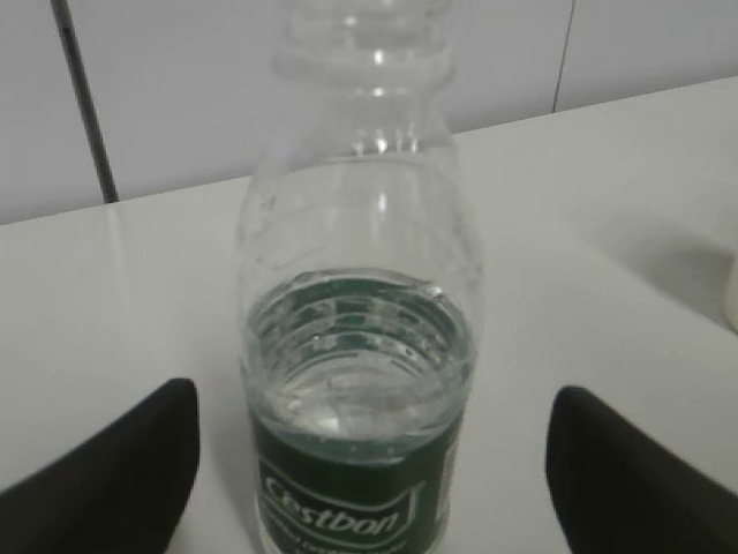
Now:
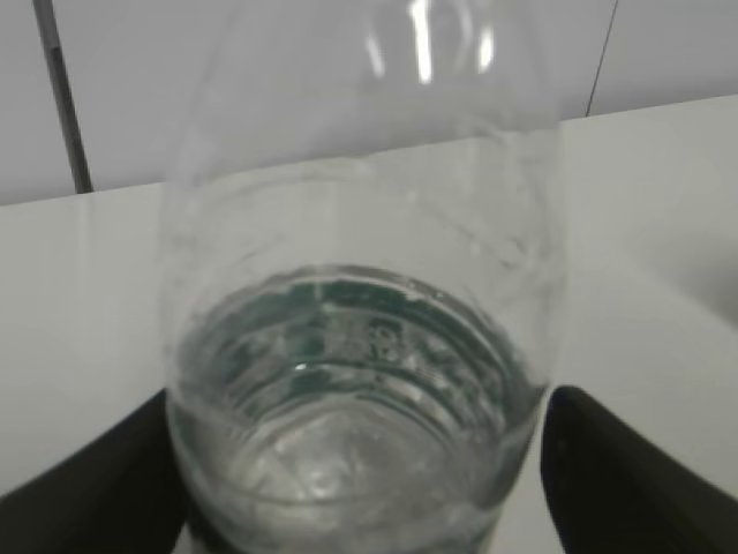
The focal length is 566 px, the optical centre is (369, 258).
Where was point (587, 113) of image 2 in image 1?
[553, 107]
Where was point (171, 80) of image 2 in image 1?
[182, 103]
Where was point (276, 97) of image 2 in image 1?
[272, 111]
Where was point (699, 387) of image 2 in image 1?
[621, 336]
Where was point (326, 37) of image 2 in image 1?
[314, 57]
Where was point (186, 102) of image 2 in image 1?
[195, 120]
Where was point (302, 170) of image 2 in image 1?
[298, 173]
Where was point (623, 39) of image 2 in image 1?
[581, 39]
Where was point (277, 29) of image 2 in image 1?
[270, 53]
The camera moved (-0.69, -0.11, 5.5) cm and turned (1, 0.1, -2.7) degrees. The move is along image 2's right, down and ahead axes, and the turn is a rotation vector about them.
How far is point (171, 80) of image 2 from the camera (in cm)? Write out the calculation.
Same point in image 1: (182, 103)
Lens distortion: small
Corrected for the turn = (182, 103) rotated by (-1, -0.1, 2.7) degrees = (189, 105)
Disparity in y = 105 - 80 = 25 px
Pixels from centre = 105 - 258 = -153 px
Depth = (focal length · move down - pixels from centre · move ahead) / disparity = (566 · (-0.11) - (-153) · 5.5) / 25 = (-62.26 - (-841.5)) / 25 = 779.24 / 25 = 31.2 cm
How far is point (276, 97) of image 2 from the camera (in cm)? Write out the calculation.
Same point in image 1: (272, 111)
Lens distortion: small
Corrected for the turn = (272, 111) rotated by (-1, -0.1, 2.7) degrees = (278, 117)
Disparity in y = 117 - 97 = 20 px
Pixels from centre = 117 - 258 = -141 px
Depth = (focal length · move down - pixels from centre · move ahead) / disparity = (566 · (-0.11) - (-141) · 5.5) / 20 = (-62.26 - (-775.5)) / 20 = 713.24 / 20 = 35.7 cm
